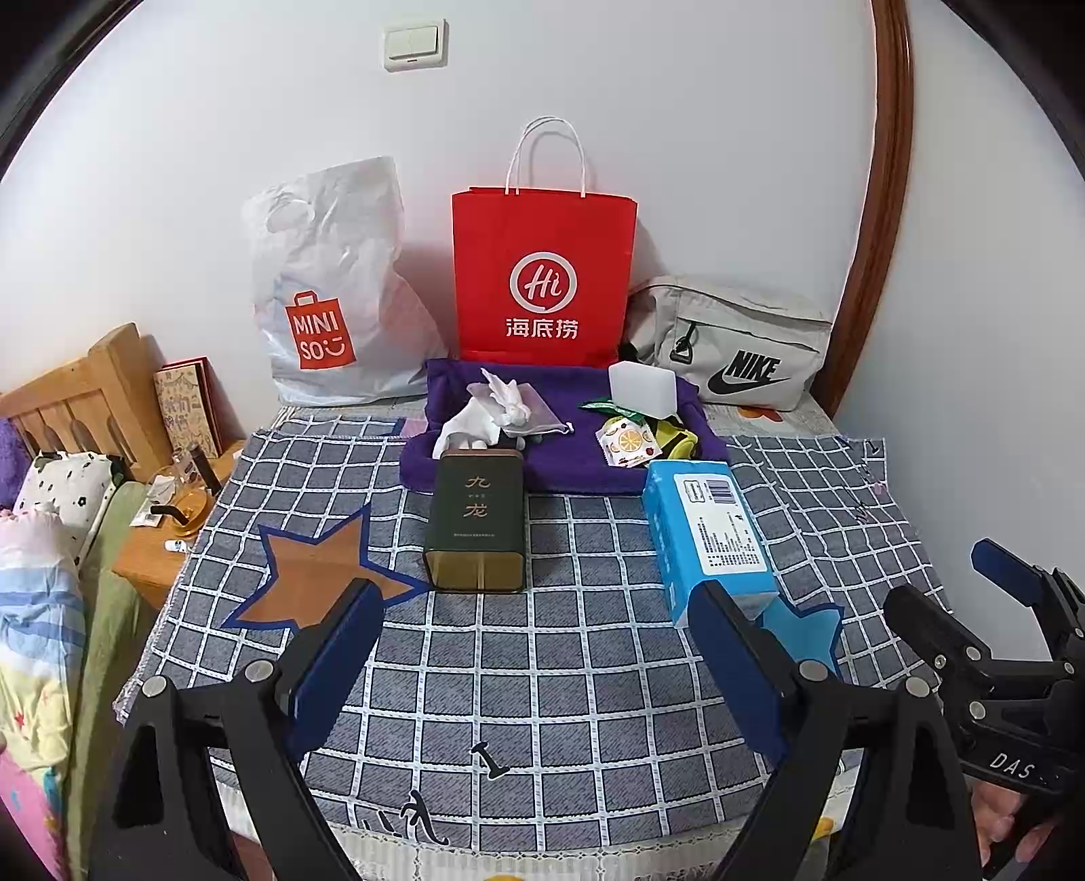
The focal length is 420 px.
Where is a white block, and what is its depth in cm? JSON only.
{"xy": [641, 388], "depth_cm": 44.8}
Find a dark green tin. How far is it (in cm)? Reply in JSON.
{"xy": [475, 522], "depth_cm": 32.7}
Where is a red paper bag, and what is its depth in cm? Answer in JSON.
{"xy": [543, 278], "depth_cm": 49.1}
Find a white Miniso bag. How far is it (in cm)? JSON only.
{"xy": [325, 292], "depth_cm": 39.8}
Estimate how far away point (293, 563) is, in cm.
34.8
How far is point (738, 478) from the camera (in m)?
0.471
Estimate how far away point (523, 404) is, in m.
0.470
